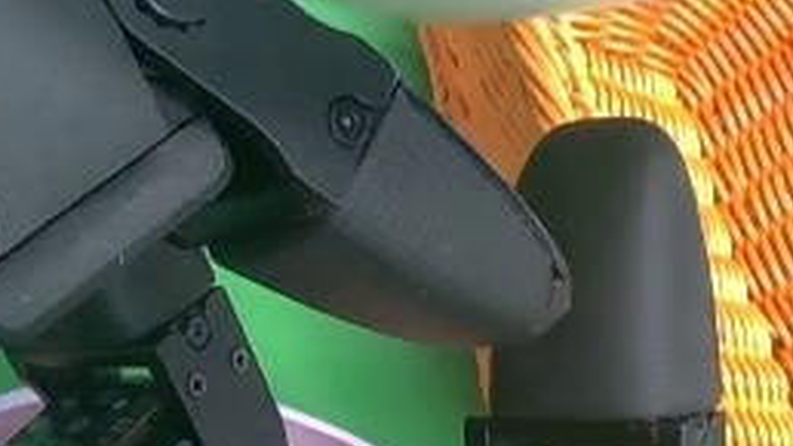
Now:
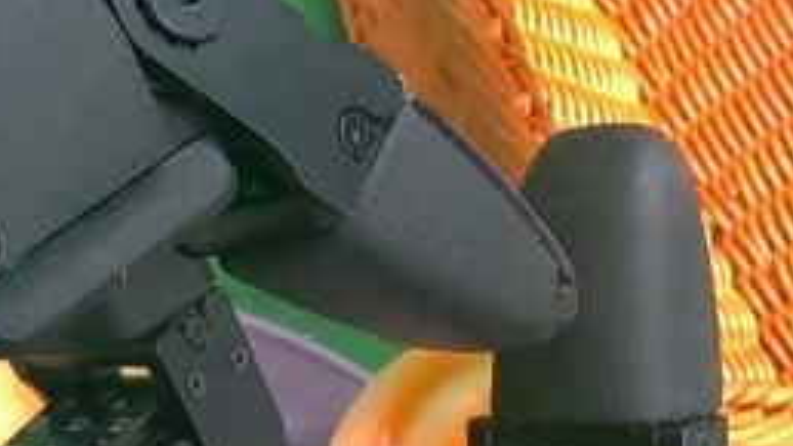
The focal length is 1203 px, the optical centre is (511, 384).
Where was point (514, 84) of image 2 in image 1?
hidden
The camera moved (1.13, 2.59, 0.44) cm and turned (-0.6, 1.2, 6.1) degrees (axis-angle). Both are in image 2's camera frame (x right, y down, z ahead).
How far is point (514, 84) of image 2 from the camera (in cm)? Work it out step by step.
In image 1: hidden, so can't triangulate
Depth by eye ≈ 27.2 cm
